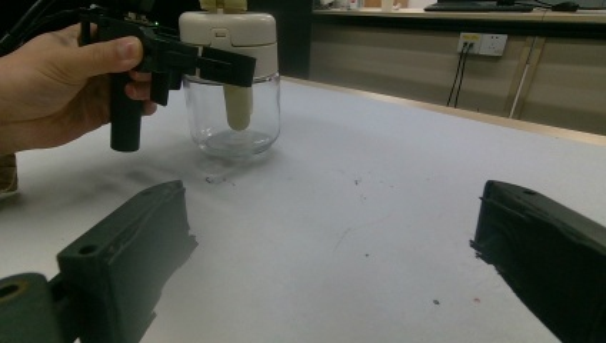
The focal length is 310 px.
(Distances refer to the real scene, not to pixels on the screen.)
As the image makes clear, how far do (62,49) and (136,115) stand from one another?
0.073 meters

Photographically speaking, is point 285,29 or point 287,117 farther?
point 285,29

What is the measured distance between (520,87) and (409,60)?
18.31 inches

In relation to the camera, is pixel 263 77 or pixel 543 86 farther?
pixel 543 86

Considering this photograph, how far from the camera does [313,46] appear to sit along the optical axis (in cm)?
169.5

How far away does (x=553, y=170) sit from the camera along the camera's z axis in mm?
287

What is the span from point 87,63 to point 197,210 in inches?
4.90

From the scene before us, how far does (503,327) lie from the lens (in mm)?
155

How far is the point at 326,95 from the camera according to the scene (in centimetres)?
50.0

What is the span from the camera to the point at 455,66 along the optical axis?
4.396 feet

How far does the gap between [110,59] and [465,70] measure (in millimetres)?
1446

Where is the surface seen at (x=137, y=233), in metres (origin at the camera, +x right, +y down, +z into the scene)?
(-0.035, 0.013, 0.066)

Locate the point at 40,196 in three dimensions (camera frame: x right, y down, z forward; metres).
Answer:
(-0.221, 0.021, 0.261)

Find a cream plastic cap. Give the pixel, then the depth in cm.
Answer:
[220,32], 22.8 cm

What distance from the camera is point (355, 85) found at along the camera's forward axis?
1635 millimetres

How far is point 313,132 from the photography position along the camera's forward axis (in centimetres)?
37.1

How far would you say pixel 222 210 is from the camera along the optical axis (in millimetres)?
241

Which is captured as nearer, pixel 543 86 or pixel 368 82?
pixel 543 86

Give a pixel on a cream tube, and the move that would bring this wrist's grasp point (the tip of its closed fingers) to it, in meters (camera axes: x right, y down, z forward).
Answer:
(237, 107), offset (-0.062, -0.062, 0.146)
